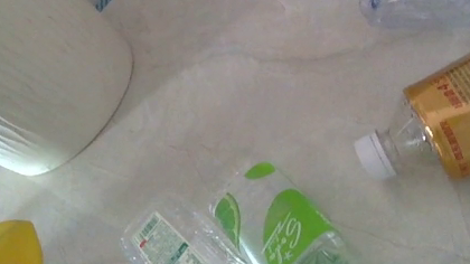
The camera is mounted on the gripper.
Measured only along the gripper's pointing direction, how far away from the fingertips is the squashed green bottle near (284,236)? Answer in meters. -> 0.125
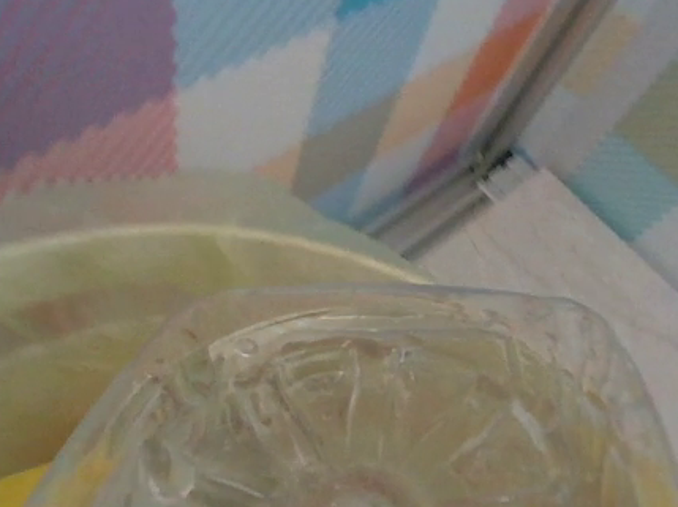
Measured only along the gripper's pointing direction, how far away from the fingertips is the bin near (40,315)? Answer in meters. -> 0.079
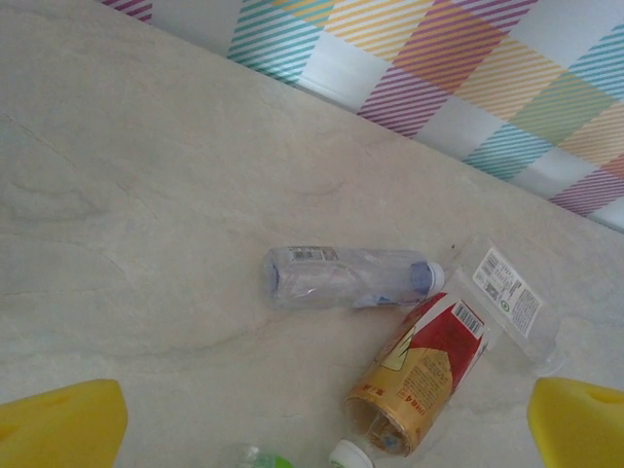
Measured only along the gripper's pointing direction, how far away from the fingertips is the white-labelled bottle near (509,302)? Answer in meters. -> 0.285
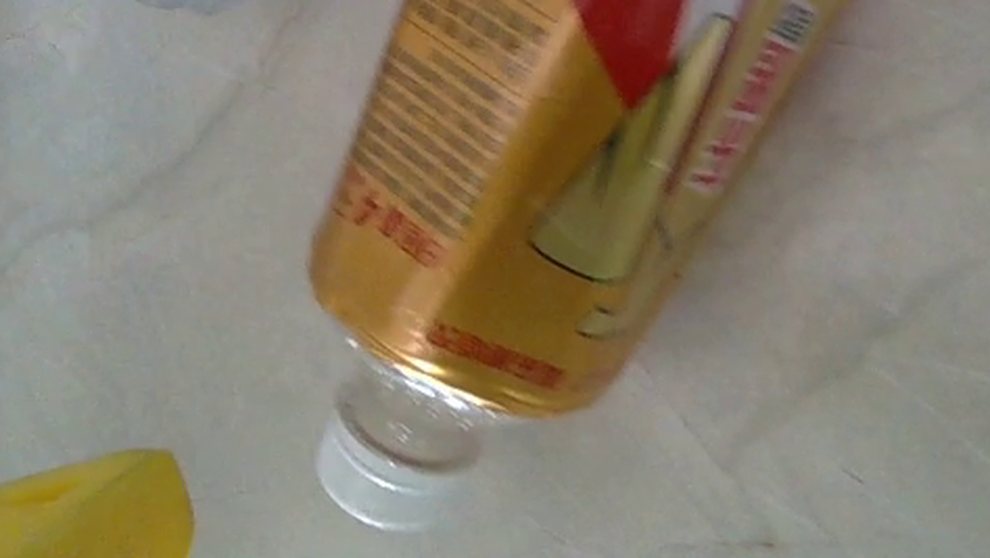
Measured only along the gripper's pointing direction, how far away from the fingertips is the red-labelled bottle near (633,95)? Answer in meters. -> 0.042
